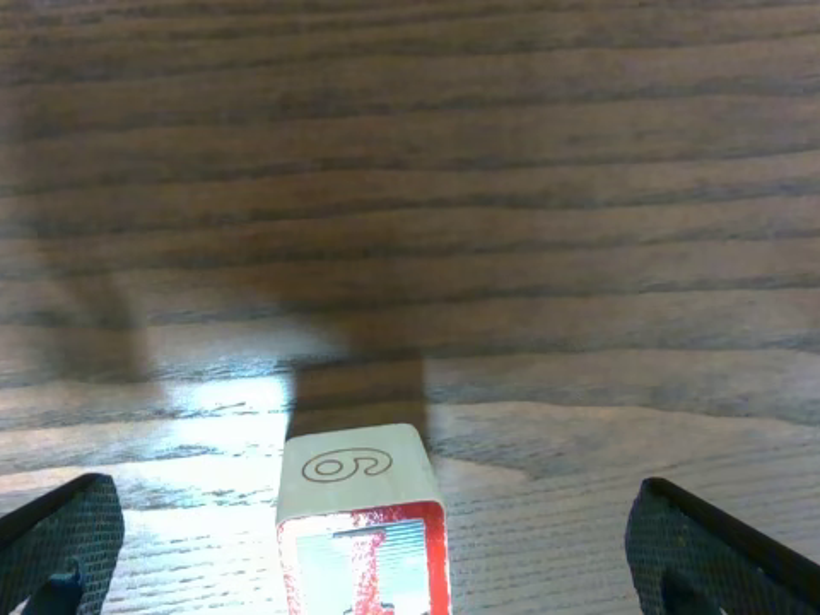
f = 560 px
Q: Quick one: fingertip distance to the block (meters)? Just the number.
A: 0.009
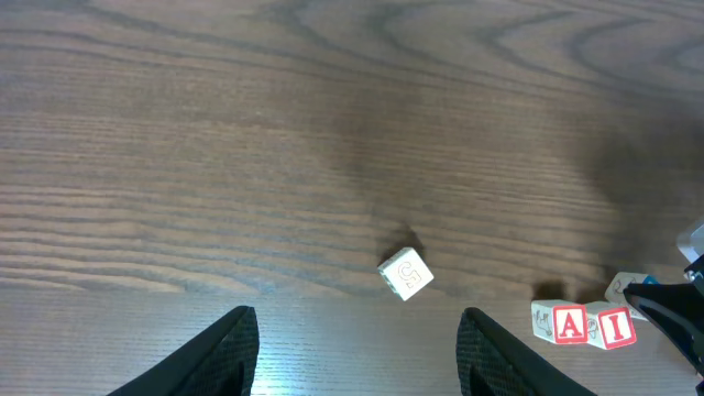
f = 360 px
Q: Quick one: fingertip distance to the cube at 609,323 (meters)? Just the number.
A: 0.299
